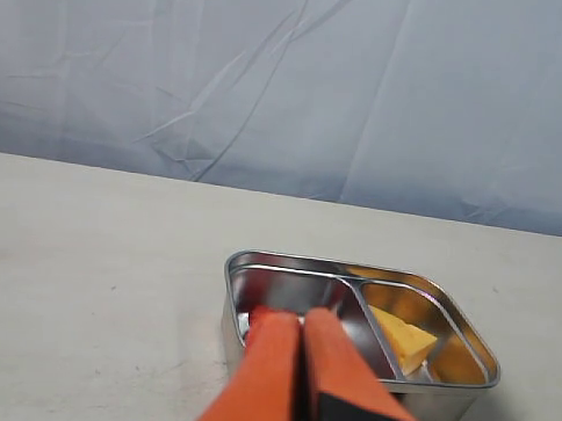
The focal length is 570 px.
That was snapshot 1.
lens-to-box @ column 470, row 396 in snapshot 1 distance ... 438 millimetres
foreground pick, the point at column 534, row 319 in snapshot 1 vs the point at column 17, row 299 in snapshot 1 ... The point at column 17, row 299 in snapshot 1
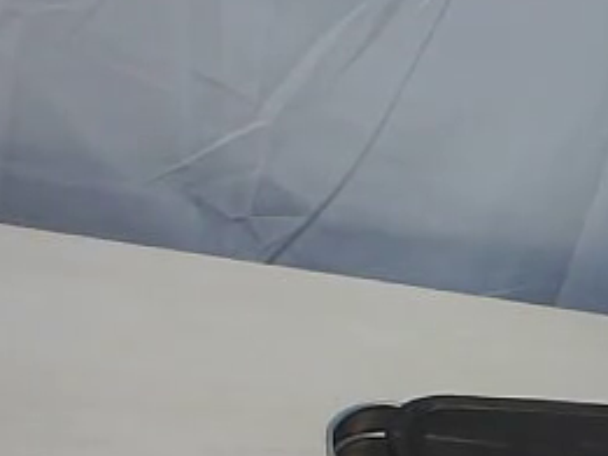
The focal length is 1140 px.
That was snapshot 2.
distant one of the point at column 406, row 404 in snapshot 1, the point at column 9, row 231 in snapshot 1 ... The point at column 9, row 231 in snapshot 1
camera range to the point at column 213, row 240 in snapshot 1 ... 632 millimetres
